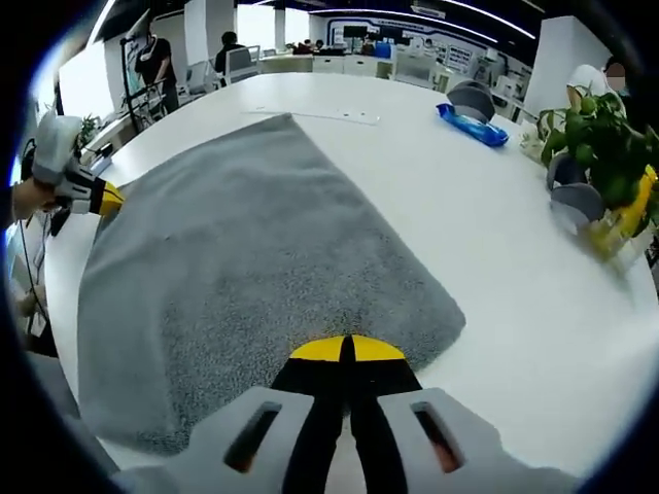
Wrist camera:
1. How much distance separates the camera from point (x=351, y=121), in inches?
13.1 inches
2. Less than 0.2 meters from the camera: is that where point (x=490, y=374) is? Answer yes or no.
yes
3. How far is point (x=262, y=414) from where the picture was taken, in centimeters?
4.9 centimeters
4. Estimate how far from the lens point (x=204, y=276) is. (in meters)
0.133 meters
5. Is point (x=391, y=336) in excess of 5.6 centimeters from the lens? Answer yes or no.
yes
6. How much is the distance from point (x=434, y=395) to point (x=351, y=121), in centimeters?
37.6 centimeters
